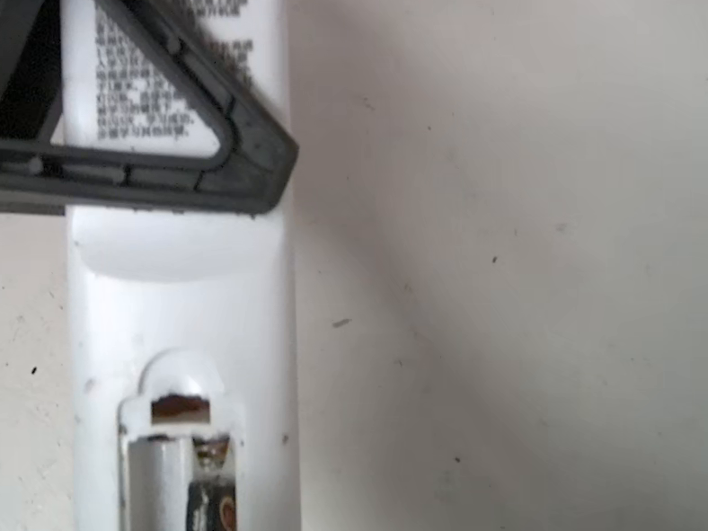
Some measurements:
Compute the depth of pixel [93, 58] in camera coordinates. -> about 11.5 centimetres
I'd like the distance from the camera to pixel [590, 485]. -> about 25.8 centimetres
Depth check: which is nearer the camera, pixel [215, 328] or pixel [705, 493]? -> pixel [215, 328]
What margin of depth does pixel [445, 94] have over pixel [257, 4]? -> about 19.2 centimetres
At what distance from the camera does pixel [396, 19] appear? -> about 32.7 centimetres
